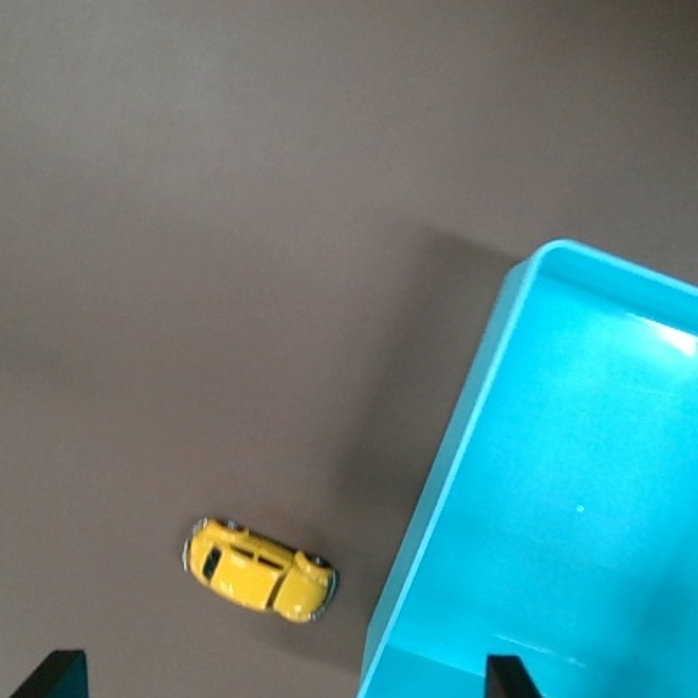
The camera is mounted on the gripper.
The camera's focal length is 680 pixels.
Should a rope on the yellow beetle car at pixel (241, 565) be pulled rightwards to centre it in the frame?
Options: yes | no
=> yes
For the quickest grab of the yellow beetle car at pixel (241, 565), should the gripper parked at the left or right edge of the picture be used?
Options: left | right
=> left
